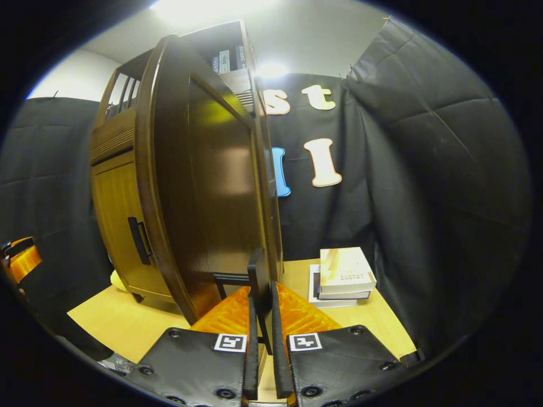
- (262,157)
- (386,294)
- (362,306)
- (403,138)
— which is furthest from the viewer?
(386,294)

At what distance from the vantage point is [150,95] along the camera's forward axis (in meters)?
0.074

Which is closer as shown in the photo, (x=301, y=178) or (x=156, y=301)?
(x=156, y=301)

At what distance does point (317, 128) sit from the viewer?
3.167 feet

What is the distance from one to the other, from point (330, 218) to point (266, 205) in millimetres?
751

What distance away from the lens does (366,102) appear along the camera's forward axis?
2.511ft

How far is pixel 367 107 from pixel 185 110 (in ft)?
3.394

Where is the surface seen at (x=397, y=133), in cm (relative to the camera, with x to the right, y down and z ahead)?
(54.7, -34.5, 59.4)

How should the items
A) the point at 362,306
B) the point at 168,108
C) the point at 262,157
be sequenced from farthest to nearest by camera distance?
the point at 362,306
the point at 262,157
the point at 168,108

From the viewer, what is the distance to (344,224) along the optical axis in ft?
3.230

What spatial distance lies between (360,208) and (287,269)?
55.3 centimetres

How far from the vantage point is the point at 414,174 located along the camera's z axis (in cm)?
56.1

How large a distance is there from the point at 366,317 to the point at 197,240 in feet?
1.762

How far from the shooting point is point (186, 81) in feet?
0.334

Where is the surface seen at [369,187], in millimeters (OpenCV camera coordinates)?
(534, -102, 891)

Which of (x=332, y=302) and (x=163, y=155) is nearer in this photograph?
(x=163, y=155)

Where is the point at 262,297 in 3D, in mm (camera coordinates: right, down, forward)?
(-5, 72, 108)

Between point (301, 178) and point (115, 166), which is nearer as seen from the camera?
point (115, 166)

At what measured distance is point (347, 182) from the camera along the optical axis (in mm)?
959

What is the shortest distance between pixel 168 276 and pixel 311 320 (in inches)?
3.77

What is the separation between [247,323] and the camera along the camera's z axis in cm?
8.0

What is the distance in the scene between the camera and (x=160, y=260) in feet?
0.321

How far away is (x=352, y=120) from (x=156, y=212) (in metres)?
1.165
